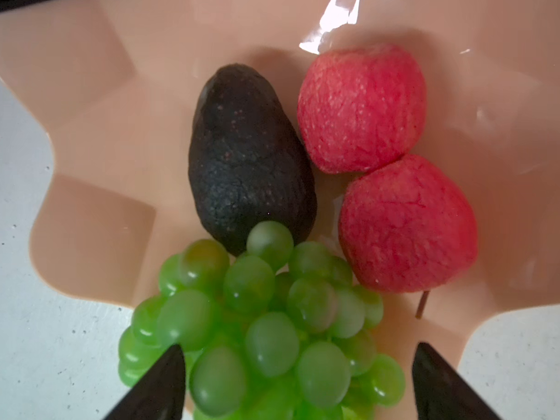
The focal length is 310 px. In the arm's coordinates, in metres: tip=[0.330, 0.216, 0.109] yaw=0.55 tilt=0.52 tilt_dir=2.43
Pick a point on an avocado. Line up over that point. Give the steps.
Avocado: at (251, 181)
Spot straight below the gripper: (320, 274)
Offset right in the image ~ -0.026 m
Offset up in the image ~ 0.053 m
Image right, in the arm's axes = (cos(yaw), sin(yaw)) = (cos(0.55), sin(0.55)) = (0.853, 0.523)
Image up, in the arm's axes = (-sin(yaw), cos(yaw)) = (-0.523, 0.853)
Move = offset right * image right + offset up * image up = -0.026 * (0.853, 0.523) + 0.053 * (-0.523, 0.853) = (-0.050, 0.032) m
New position = tip + move = (0.330, 0.216) + (-0.050, 0.032) = (0.280, 0.248) m
Length of the move = sqrt((-0.050)**2 + 0.032**2) = 0.059 m
Lined up to begin with (within 0.02 m)? 0.059 >= 0.02, so no
